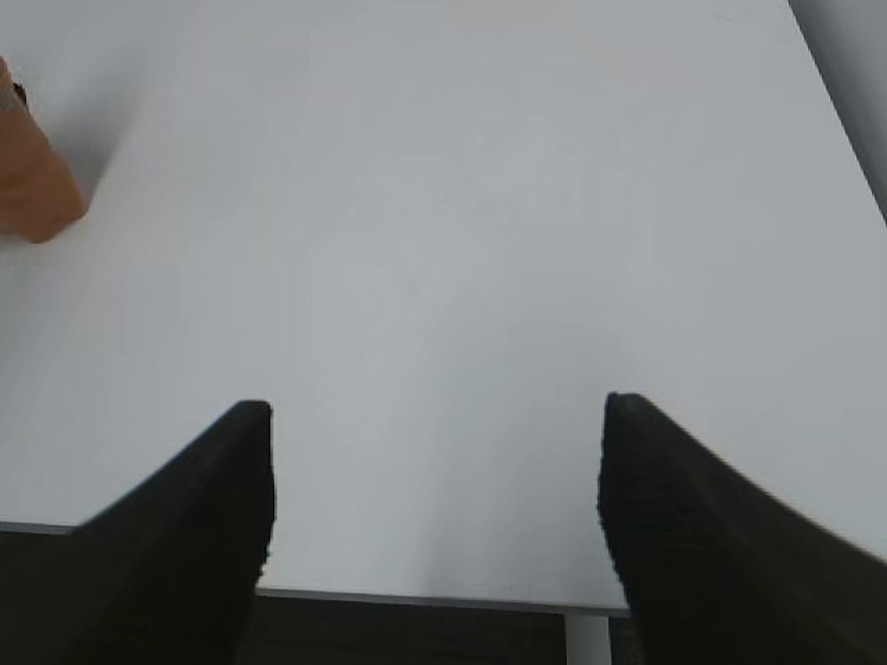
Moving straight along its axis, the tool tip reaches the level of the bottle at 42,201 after 29.9 centimeters.
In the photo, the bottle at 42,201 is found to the left of the gripper.
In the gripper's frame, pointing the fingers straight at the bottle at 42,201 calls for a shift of 22.8 centimeters left and 3.7 centimeters down.
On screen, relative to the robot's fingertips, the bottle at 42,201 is higher.
